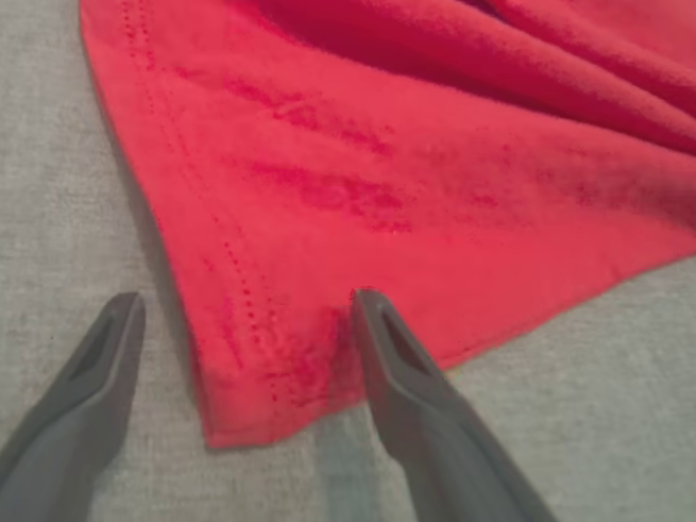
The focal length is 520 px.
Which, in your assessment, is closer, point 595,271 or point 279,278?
point 279,278

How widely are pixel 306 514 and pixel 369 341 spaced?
3.3 centimetres

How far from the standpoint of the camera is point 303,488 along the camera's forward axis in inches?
3.85

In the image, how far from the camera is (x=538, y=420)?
125 millimetres

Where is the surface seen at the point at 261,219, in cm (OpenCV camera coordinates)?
(-1.9, -0.9, 11.6)

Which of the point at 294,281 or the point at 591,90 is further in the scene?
the point at 591,90

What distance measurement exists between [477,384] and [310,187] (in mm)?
58

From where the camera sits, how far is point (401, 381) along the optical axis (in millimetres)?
83

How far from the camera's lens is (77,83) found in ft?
0.41

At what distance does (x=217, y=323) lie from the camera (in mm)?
100

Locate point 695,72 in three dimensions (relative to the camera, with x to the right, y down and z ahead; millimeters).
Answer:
(114, -62, 189)

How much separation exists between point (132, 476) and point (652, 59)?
197 mm

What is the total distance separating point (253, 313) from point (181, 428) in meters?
0.03

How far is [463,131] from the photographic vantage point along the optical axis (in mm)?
147

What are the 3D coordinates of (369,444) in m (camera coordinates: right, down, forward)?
(0.004, 0.036, 0.107)

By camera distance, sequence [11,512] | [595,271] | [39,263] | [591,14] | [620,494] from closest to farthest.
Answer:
[11,512] → [39,263] → [620,494] → [595,271] → [591,14]

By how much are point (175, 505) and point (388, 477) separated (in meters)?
0.04

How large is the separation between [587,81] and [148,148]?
0.427 feet

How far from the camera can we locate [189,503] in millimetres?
89

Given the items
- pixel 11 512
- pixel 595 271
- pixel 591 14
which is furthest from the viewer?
pixel 591 14

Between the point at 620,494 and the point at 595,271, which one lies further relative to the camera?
the point at 595,271

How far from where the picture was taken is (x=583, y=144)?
160 millimetres

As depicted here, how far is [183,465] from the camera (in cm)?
9.1
